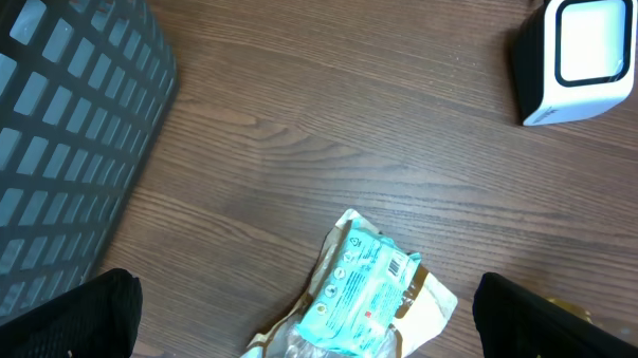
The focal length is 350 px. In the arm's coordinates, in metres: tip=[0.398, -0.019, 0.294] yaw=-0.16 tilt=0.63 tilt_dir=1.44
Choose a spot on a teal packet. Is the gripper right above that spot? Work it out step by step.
Teal packet: pixel (345, 322)
Going straight down, the gripper lands at: (303, 244)
Offset right in the image ≈ 0.041 m
Offset up in the image ≈ -0.071 m
Image right, in the arm's axes = (cos(yaw), sin(yaw)) = (cos(-0.16), sin(-0.16)) = (0.987, -0.159)
Image up, in the arm's axes = (-sin(yaw), cos(yaw)) = (0.159, 0.987)
Move = offset right × image right + offset up × image up = 0.041 × (0.987, -0.159) + (-0.071) × (0.159, 0.987) = (0.029, -0.077) m
Target = tip + move = (0.398, -0.019) + (0.029, -0.077) = (0.427, -0.096) m
Length of the move = √(0.029² + (-0.077)²) = 0.082 m
Lined up (within 0.02 m)? 0.082 ≥ 0.02, so no
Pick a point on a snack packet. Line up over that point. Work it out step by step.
Snack packet: pixel (376, 305)
Going straight down, the gripper lands at: (303, 244)
Offset right in the image ≈ 0.071 m
Offset up in the image ≈ -0.055 m
Image right, in the arm's axes = (cos(yaw), sin(yaw)) = (cos(-0.16), sin(-0.16)) = (0.987, -0.159)
Image up, in the arm's axes = (-sin(yaw), cos(yaw)) = (0.159, 0.987)
Move = offset right × image right + offset up × image up = 0.071 × (0.987, -0.159) + (-0.055) × (0.159, 0.987) = (0.061, -0.066) m
Target = tip + move = (0.398, -0.019) + (0.061, -0.066) = (0.459, -0.085) m
Length of the move = √(0.061² + (-0.066)²) = 0.090 m
Lined up already (within 0.02 m)? 0.090 ≥ 0.02, so no
